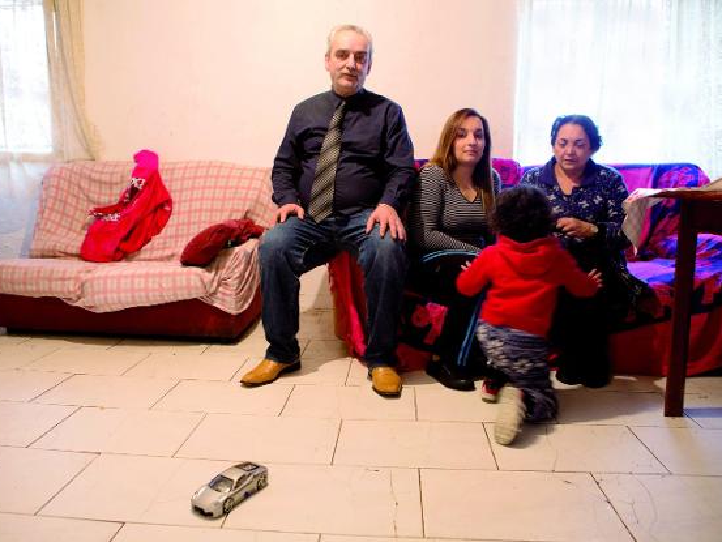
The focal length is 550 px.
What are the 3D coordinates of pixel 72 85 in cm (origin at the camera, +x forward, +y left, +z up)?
(295, 159, 102)

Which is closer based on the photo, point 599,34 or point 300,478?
point 300,478

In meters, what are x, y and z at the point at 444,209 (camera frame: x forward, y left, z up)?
(2.14, -0.33, 0.24)

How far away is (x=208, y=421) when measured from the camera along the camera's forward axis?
1.71 metres

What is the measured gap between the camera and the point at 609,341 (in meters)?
2.10

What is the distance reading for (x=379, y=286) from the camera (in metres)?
1.95

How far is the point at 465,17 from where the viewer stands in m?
2.81

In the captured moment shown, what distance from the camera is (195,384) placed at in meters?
2.01

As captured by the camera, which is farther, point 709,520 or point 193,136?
point 193,136

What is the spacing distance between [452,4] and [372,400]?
6.81 feet

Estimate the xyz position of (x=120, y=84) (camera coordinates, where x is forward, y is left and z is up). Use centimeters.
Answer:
(301, 134, 104)

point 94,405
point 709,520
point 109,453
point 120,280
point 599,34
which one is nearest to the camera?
point 709,520

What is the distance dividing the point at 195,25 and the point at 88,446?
7.54 feet

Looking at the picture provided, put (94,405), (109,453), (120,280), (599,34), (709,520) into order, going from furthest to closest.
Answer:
(599,34)
(120,280)
(94,405)
(109,453)
(709,520)

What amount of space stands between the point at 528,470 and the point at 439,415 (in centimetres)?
38

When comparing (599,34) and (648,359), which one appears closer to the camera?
(648,359)

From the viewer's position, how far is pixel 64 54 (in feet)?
9.61

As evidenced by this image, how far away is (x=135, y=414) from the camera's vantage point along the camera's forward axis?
1.75 metres

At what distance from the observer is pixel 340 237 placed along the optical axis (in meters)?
2.13

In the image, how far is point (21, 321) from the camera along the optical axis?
2536mm

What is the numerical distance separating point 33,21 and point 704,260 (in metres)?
3.53

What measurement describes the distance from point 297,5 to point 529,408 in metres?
2.33

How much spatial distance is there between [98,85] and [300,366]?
6.71ft
